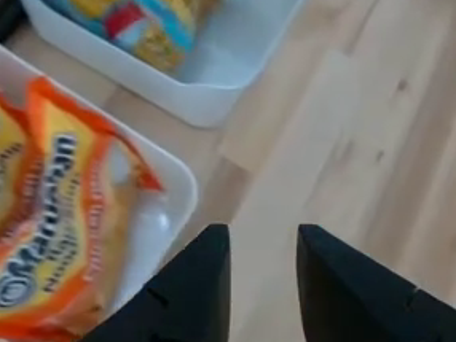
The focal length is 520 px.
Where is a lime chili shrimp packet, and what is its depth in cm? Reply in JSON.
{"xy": [39, 295], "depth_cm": 26.4}
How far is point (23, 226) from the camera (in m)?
0.26
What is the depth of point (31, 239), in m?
0.25
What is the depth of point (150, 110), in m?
0.41
